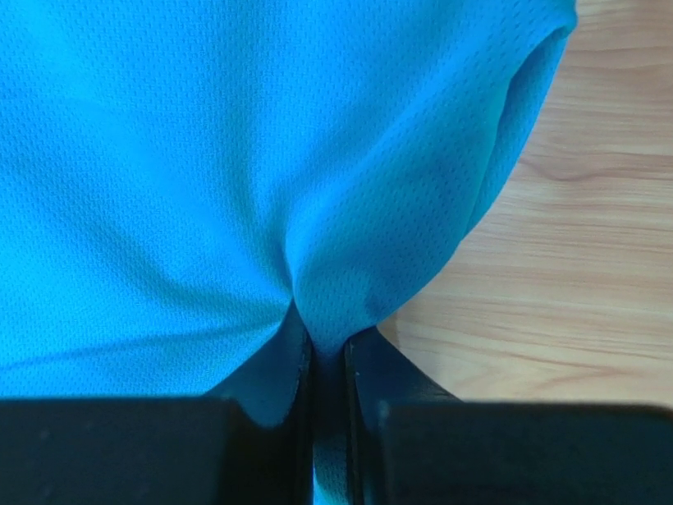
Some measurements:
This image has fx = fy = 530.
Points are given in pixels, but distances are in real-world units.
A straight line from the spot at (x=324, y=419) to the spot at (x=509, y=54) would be 8.5 cm long.
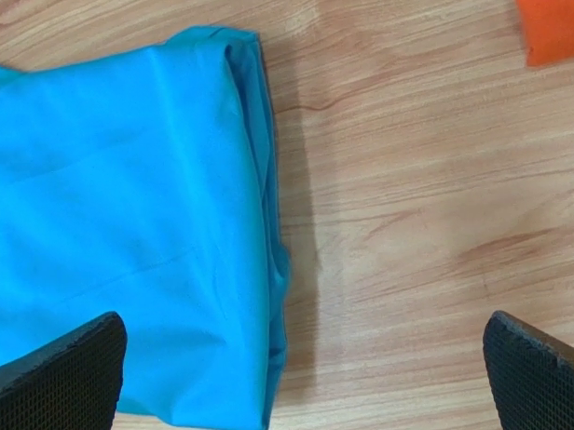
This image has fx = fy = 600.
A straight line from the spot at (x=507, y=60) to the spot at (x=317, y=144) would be 9.6 cm long.
